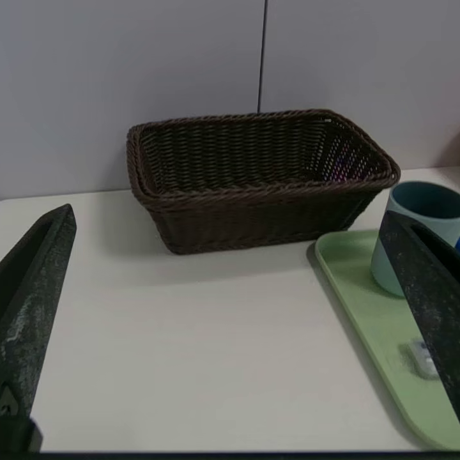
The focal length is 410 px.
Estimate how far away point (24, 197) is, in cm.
61.0
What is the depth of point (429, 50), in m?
0.544
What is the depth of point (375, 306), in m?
0.417
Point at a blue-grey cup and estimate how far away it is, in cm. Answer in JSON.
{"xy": [423, 200], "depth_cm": 41.4}
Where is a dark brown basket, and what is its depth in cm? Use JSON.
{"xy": [248, 176], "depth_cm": 60.0}
